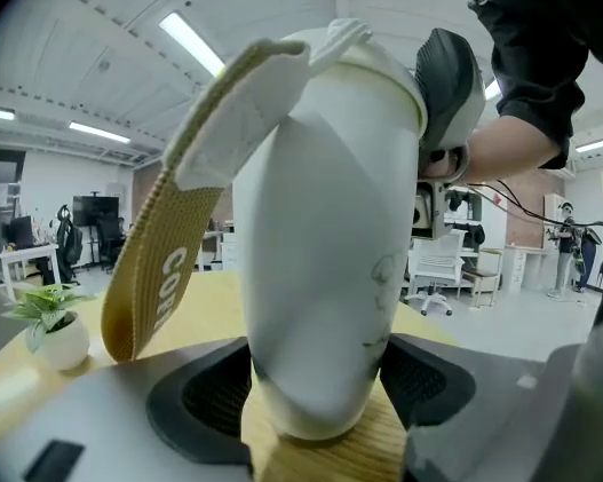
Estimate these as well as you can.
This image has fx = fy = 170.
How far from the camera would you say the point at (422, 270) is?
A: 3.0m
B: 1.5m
B
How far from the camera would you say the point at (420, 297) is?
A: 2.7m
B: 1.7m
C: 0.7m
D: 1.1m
B
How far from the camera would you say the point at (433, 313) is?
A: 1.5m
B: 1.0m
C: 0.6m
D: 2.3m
A
